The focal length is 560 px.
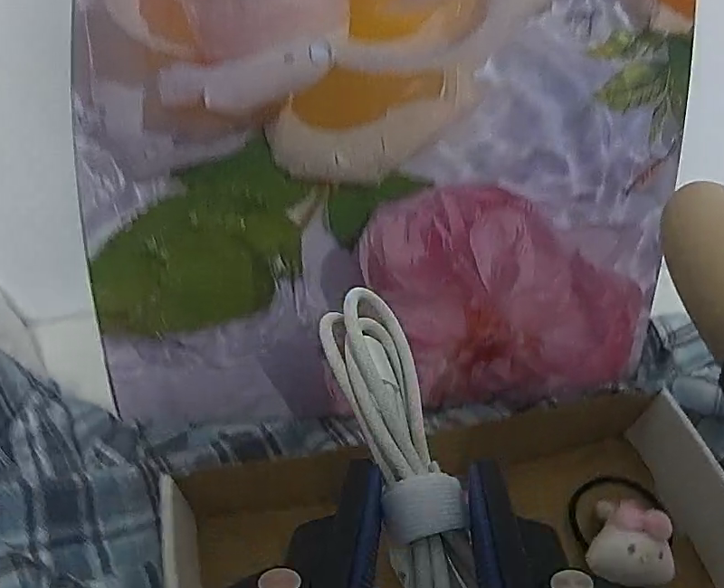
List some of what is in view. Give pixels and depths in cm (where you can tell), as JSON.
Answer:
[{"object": "coiled white cable", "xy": [402, 519]}, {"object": "cardboard box", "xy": [242, 499], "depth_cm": 21.7}]

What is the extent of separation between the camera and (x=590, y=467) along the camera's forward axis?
0.254 m

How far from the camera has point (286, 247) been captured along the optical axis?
0.247 meters

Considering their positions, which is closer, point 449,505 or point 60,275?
point 449,505

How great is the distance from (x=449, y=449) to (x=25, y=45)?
0.974 ft

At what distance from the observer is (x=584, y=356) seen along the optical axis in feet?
0.956

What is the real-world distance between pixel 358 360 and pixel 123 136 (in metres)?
0.160

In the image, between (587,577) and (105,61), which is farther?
(105,61)

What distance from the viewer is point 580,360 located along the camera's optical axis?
0.292 metres

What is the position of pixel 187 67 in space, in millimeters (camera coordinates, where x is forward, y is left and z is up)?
(211, 74, 95)

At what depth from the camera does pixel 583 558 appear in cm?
21.6

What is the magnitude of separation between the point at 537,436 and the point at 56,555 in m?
0.219

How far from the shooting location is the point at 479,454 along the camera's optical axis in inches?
9.49

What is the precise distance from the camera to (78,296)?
1.103 ft

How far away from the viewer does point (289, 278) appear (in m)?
0.252

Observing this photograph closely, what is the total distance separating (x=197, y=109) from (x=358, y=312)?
136 mm

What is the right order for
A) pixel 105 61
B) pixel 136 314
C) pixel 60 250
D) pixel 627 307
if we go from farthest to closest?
pixel 60 250, pixel 627 307, pixel 136 314, pixel 105 61

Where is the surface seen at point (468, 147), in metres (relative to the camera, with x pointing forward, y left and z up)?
(0.240, -0.046, 0.066)
